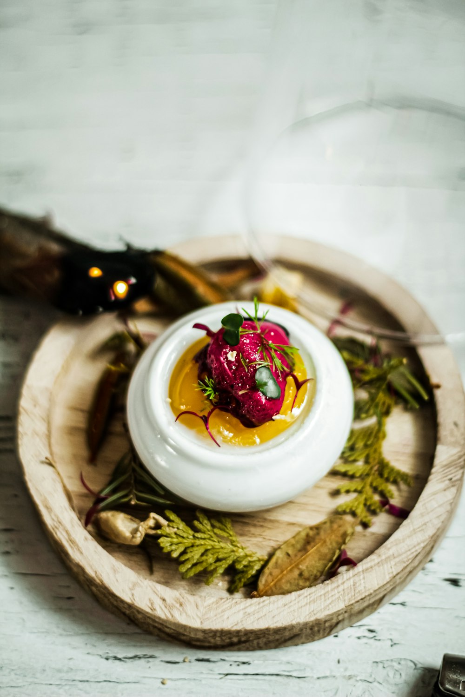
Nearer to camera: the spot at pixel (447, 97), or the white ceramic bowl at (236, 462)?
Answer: the white ceramic bowl at (236, 462)
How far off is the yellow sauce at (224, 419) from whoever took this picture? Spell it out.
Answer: thirty-seven centimetres
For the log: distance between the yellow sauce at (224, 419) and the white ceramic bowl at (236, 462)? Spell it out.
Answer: two centimetres
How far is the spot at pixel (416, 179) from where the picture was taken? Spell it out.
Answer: fifty-three centimetres
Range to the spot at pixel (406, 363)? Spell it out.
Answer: forty-four centimetres
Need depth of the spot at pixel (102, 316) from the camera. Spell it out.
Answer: forty-five centimetres
